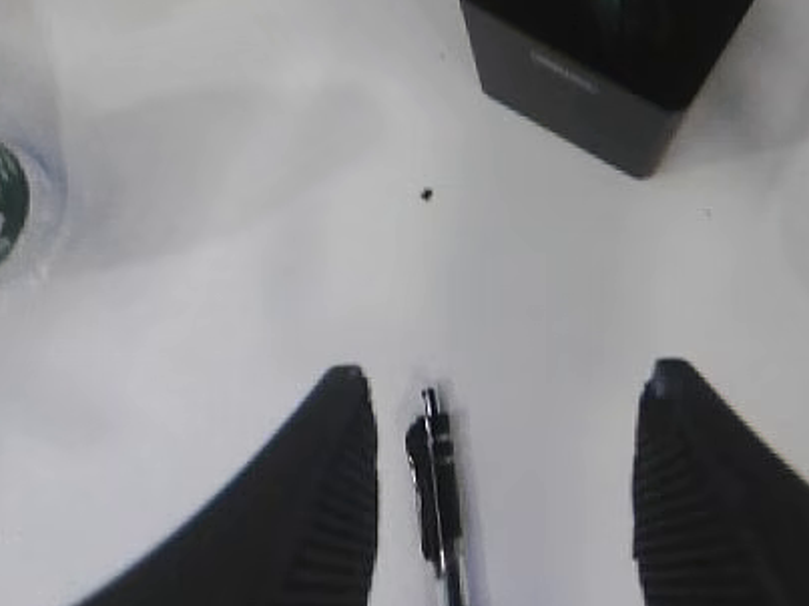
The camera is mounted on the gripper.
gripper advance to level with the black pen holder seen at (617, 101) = 162mm
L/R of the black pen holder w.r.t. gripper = right
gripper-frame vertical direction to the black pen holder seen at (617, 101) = down
